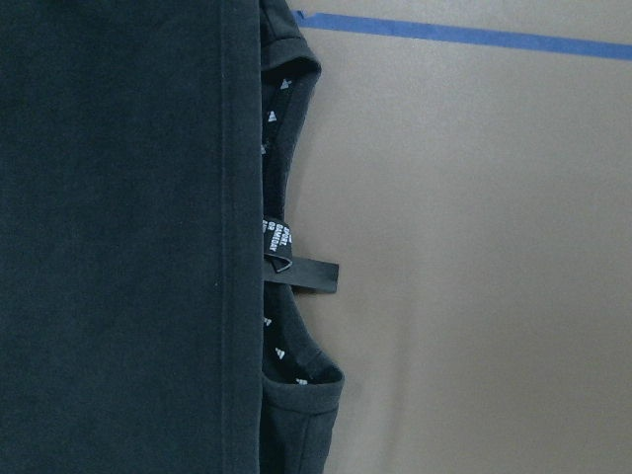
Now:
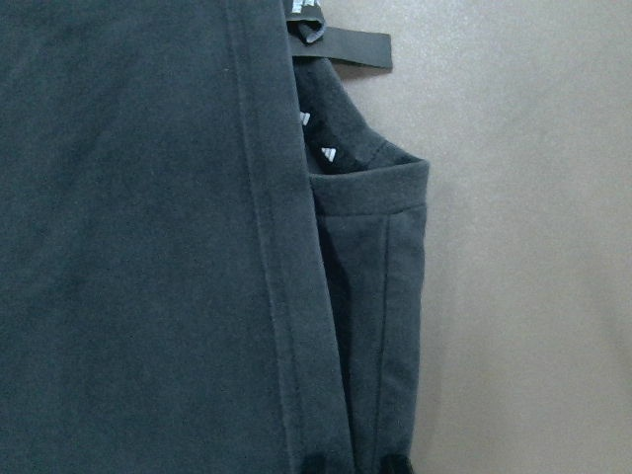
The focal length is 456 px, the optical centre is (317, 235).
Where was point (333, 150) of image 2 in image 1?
[283, 352]
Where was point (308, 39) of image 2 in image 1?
[278, 270]
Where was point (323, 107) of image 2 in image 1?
[281, 319]
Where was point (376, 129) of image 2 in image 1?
[315, 338]
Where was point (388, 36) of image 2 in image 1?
[337, 265]
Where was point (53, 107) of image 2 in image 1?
[85, 287]
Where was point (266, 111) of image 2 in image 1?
[239, 323]
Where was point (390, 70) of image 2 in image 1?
[334, 292]
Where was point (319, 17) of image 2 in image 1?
[288, 255]
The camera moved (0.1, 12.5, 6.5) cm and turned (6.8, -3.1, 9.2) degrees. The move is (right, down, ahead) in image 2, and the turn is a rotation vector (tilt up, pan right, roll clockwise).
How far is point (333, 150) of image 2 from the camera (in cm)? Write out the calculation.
In image 1: (283, 352)
Lens distortion: small
Without the rotation = (283, 352) rotated by (-6.8, 3.1, -9.2) degrees = (331, 413)
Disparity in y = 413 - 150 = 263 px
Pixels from centre = 413 - 235 = 178 px
Depth = (focal length * move down - pixels from centre * move ahead) / disparity = (456 * 12.5 - 178 * 6.5) / 263 = (5700 - 1157) / 263 = 4543 / 263 = 17.3 cm
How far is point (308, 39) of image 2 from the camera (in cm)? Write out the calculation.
In image 1: (278, 270)
Lens distortion: small
Without the rotation = (278, 270) rotated by (-6.8, 3.1, -9.2) degrees = (313, 329)
Disparity in y = 329 - 39 = 290 px
Pixels from centre = 329 - 235 = 94 px
Depth = (focal length * move down - pixels from centre * move ahead) / disparity = (456 * 12.5 - 94 * 6.5) / 290 = (5700 - 611) / 290 = 5089 / 290 = 17.5 cm
